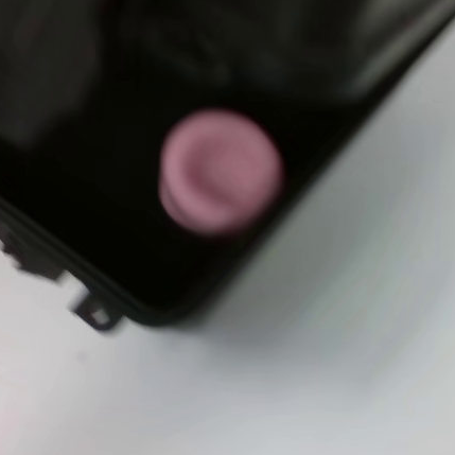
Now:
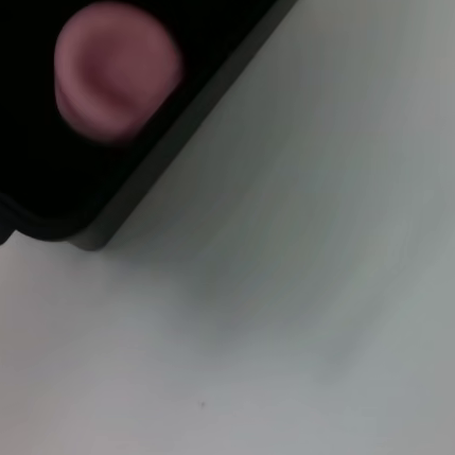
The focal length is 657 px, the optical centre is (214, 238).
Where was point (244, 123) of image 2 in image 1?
[331, 208]
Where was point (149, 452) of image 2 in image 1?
out of view
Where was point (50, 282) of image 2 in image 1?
[149, 361]
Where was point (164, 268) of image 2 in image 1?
[256, 348]
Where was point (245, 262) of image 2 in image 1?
[335, 343]
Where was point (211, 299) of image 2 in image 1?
[302, 379]
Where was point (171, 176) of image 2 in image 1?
[261, 260]
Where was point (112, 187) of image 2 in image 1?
[216, 279]
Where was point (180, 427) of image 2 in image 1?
out of view
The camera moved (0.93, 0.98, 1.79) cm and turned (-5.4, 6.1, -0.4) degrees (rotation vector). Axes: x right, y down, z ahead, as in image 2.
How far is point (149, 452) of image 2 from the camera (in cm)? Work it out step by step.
In image 1: out of view, so can't triangulate
Depth ≈ 31.5 cm
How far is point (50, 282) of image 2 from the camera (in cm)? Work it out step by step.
In image 1: (149, 361)
Lens distortion: small
Without the rotation = (149, 361) rotated by (5.4, -6.1, 0.4) degrees = (78, 299)
Disparity in x = 78 - 50 = 28 px
Pixels from centre = 78 - 214 = -136 px
Depth = (focal length * move right - pixels from centre * move ahead) / disparity = (657 * 0.93 - (-136) * 1.79) / 28 = (611.01 - (-243.44)) / 28 = 854.45 / 28 = 30.5 cm
